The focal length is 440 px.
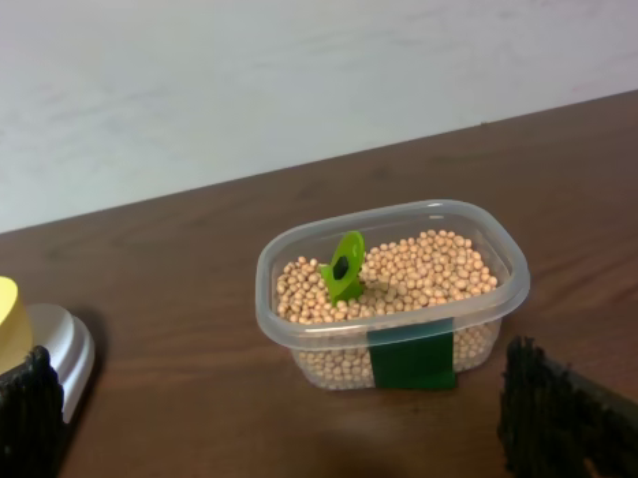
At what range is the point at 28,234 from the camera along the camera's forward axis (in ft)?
2.00

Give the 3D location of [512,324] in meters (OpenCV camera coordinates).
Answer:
(0.128, 0.057, 0.310)

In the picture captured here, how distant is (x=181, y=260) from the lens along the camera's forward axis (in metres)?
0.46

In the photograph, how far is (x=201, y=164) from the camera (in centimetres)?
59.4

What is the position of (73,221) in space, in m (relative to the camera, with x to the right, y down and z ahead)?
(-0.356, -0.025, 0.607)

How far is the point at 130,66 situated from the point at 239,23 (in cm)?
14.3

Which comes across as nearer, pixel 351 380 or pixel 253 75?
pixel 351 380

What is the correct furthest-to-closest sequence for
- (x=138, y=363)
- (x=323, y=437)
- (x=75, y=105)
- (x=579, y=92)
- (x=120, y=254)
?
(x=579, y=92) → (x=75, y=105) → (x=120, y=254) → (x=138, y=363) → (x=323, y=437)

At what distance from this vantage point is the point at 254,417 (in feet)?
0.93

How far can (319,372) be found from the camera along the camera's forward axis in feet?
0.90

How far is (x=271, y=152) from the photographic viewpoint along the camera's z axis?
59.7 cm

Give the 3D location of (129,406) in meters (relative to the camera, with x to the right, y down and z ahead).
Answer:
(-0.138, 0.122, 0.308)

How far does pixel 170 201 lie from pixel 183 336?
0.28 m

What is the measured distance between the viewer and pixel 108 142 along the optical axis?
22.14 inches

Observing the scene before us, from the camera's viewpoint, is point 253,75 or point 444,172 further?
point 253,75

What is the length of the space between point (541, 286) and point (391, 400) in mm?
144

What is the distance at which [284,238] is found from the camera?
319mm

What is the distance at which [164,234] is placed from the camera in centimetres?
52.0

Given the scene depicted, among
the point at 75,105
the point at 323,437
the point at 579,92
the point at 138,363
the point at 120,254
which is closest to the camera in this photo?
the point at 323,437

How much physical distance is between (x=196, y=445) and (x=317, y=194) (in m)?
0.32

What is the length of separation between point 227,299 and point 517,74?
1.516 ft

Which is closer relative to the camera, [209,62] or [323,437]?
[323,437]

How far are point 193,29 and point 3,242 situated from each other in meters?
0.42
